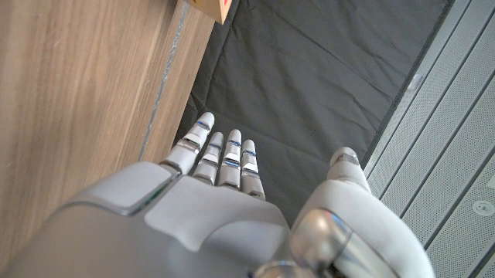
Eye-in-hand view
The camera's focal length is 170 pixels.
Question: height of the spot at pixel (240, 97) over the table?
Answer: 17.0 centimetres

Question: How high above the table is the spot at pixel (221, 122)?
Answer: 13.8 centimetres

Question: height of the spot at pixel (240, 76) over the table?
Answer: 14.2 centimetres

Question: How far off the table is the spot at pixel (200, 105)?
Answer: 4.4 centimetres

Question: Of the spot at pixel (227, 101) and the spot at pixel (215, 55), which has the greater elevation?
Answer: the spot at pixel (227, 101)

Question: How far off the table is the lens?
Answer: 15.0 centimetres

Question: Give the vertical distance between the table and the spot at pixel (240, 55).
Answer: 11.5 centimetres

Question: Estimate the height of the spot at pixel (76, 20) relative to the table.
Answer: 0.0 centimetres

